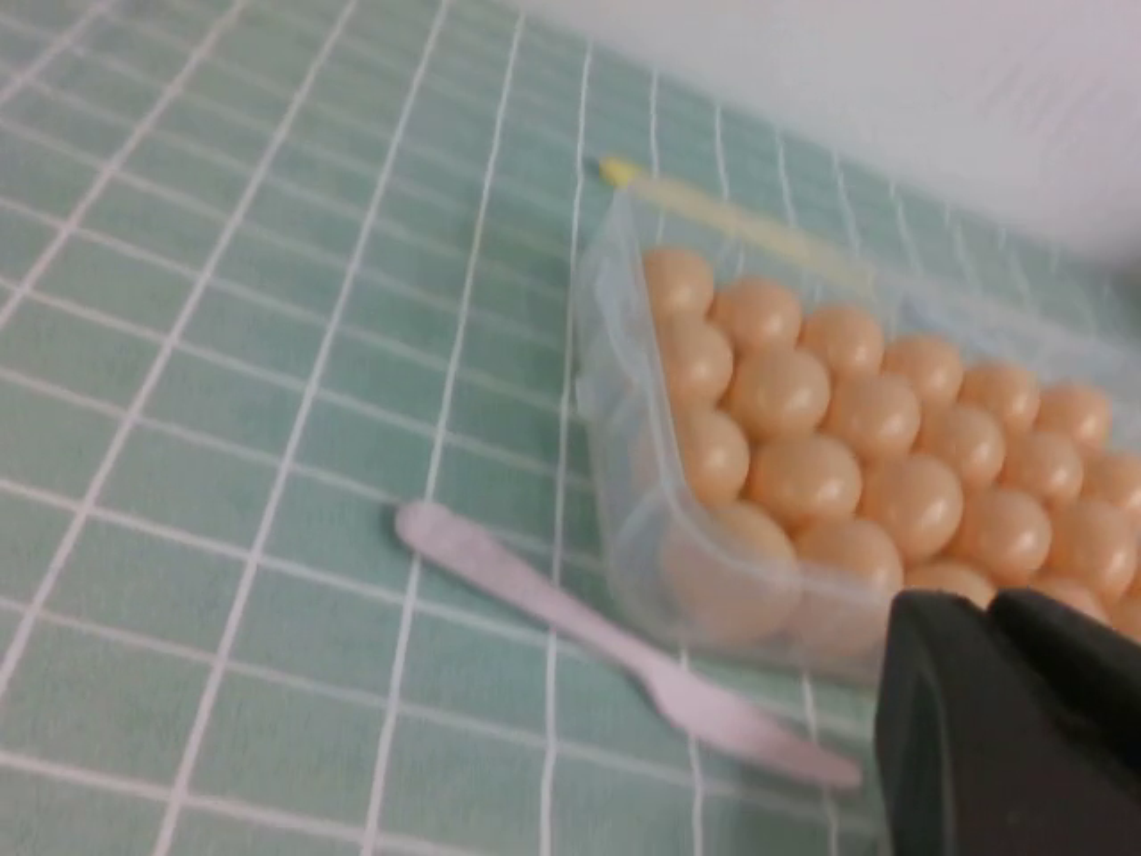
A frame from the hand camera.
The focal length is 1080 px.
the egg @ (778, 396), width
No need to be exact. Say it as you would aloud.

Four centimetres

